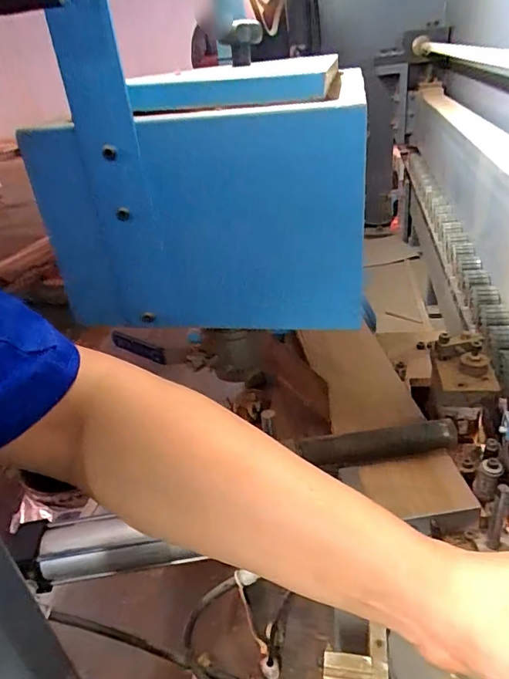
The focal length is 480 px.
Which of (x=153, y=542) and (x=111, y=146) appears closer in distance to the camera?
(x=111, y=146)

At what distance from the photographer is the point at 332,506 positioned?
10.83 inches

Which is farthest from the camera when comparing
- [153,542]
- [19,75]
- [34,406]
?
[19,75]

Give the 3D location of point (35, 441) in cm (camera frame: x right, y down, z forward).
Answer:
(-14.1, 6.6, 30.8)

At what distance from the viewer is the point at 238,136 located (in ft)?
1.172

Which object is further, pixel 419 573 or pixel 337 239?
pixel 337 239

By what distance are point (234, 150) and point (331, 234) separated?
99mm

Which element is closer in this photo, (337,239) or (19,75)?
(337,239)

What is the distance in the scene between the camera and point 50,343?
0.966 feet

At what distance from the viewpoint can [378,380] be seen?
65.9cm

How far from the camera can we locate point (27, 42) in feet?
1.684

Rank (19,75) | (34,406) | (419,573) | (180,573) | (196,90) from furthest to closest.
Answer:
(180,573) → (19,75) → (196,90) → (34,406) → (419,573)

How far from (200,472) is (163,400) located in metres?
0.053

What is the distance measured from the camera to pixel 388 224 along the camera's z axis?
1.674m

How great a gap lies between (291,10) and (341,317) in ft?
3.881

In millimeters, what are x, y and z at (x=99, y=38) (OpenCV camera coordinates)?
(-110, -215, 342)

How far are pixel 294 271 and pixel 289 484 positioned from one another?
194mm

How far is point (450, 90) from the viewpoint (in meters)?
1.214

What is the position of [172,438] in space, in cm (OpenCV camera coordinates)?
(-5.1, 6.1, 29.4)

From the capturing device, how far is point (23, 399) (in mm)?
284

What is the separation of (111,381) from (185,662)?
0.322m

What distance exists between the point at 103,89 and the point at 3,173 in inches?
13.68

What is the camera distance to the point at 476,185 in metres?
0.772
